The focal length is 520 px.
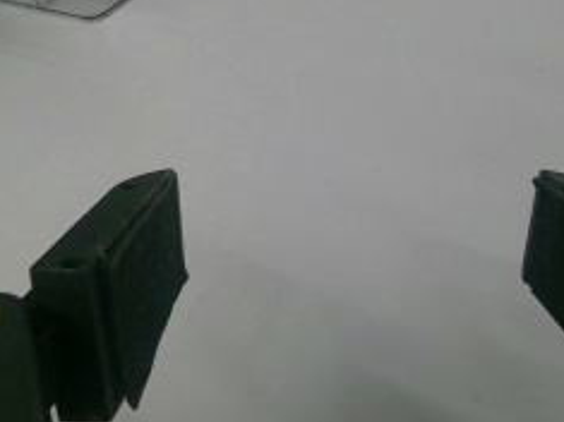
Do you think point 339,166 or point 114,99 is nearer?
point 339,166

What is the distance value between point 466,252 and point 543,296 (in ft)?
0.197

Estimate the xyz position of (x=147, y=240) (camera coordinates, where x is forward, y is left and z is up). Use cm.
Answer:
(8.6, 2.1, -0.5)

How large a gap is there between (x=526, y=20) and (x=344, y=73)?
0.297ft

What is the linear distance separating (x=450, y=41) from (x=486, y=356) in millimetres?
148

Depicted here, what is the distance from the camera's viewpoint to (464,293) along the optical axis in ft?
0.474

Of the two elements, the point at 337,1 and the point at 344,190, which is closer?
the point at 344,190

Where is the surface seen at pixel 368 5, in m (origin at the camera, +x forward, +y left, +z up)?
(0.254, -0.043, 0.102)

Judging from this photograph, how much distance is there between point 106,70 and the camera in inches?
9.58

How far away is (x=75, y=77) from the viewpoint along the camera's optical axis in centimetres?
24.2

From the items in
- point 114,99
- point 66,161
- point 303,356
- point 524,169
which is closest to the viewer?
point 303,356

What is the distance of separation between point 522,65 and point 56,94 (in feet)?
0.659

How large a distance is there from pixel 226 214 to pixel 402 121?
7.5 centimetres

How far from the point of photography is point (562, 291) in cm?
8.7

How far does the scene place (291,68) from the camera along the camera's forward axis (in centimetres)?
22.7

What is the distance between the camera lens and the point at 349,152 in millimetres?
188

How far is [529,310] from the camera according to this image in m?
0.138

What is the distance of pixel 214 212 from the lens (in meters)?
0.177

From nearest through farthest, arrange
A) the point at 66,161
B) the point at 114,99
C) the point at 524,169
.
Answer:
the point at 524,169 < the point at 66,161 < the point at 114,99

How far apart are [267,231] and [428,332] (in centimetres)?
5.9

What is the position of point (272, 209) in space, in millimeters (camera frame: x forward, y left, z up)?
(174, 3, 1)

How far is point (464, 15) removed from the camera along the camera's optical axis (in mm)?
237

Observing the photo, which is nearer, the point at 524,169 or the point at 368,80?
the point at 524,169
